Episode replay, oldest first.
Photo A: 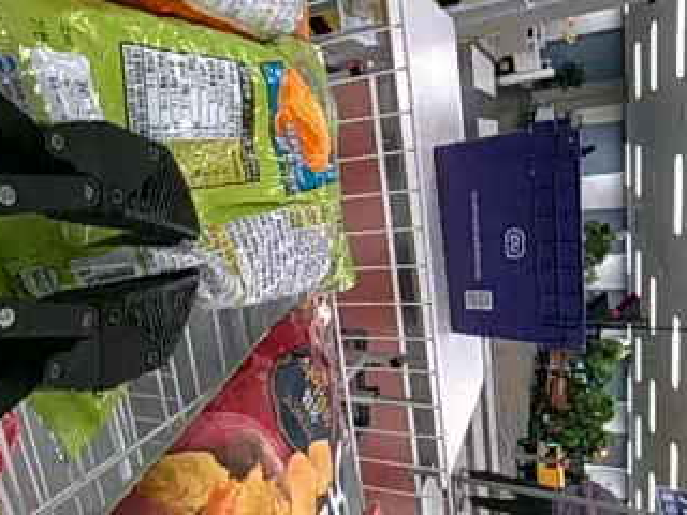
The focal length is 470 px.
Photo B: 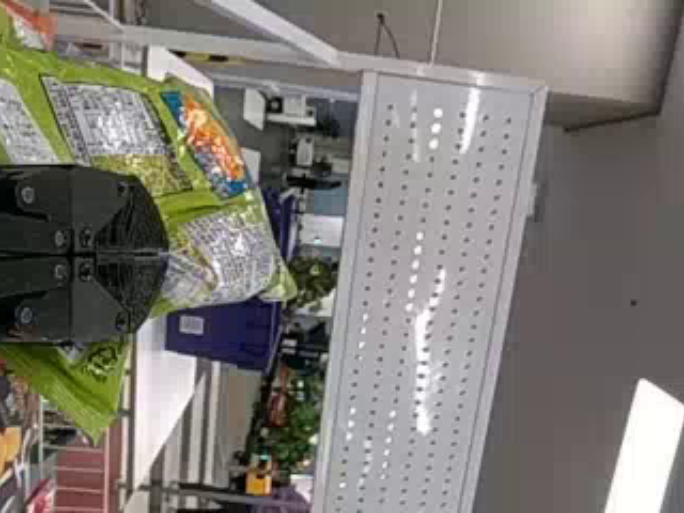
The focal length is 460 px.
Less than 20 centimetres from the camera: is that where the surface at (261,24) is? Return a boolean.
False
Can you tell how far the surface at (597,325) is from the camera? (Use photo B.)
Roughly 233.7 centimetres.
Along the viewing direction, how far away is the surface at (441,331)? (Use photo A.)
Maybe 116.9 centimetres.
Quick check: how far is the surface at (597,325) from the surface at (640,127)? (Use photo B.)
It comes to 97.0 centimetres.
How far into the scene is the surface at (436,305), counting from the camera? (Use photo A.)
Its depth is about 114.8 centimetres.
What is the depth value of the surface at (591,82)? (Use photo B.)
Its depth is about 205.6 centimetres.
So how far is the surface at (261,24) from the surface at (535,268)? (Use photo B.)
Approximately 298.4 centimetres.
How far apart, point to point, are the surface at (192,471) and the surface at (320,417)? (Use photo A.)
It comes to 8.8 centimetres.
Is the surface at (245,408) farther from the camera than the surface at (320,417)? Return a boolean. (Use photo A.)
False
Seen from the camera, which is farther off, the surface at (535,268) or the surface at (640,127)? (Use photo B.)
The surface at (535,268).
